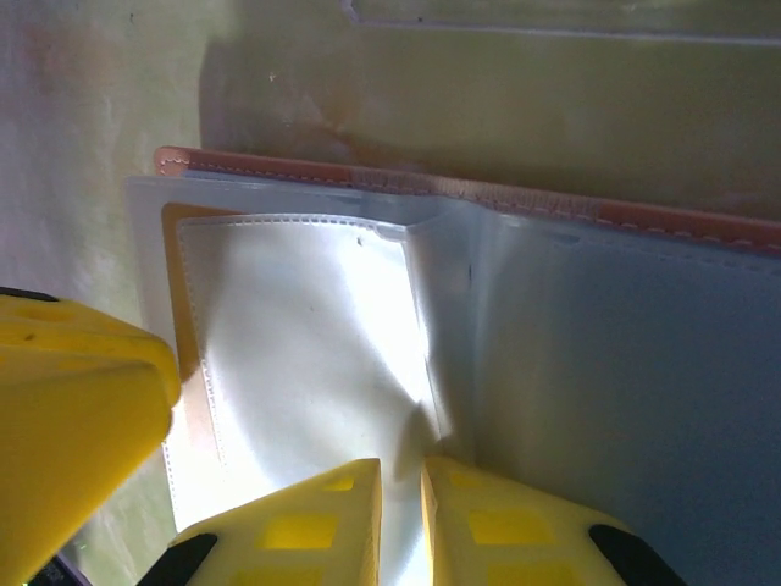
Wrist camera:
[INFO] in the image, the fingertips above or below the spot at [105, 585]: Above.
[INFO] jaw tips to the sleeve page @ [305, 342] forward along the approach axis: 1.1 centimetres.
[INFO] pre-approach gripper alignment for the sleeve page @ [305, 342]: 1.9 centimetres to the left and 2.5 centimetres up.
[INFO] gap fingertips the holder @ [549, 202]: 5.9 centimetres.
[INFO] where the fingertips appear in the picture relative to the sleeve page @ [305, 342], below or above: Below.
